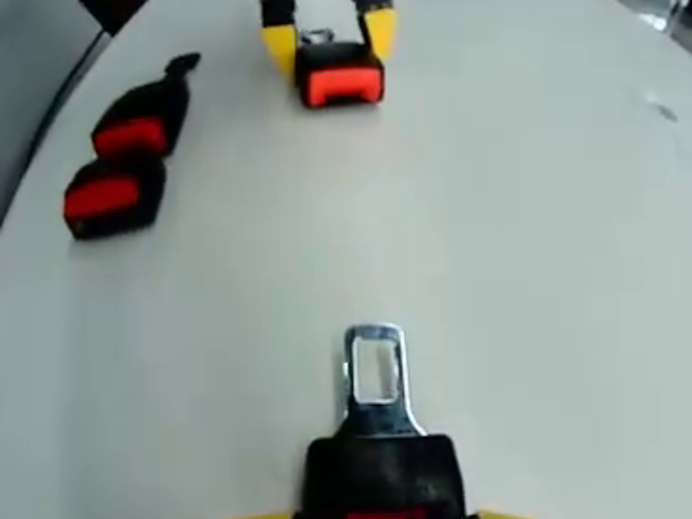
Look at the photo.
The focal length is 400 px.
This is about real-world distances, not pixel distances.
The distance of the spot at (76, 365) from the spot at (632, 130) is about 428 mm.
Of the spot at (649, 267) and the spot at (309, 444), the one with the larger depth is the spot at (649, 267).
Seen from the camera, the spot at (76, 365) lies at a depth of 143 mm.
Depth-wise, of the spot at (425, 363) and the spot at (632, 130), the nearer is the spot at (425, 363).
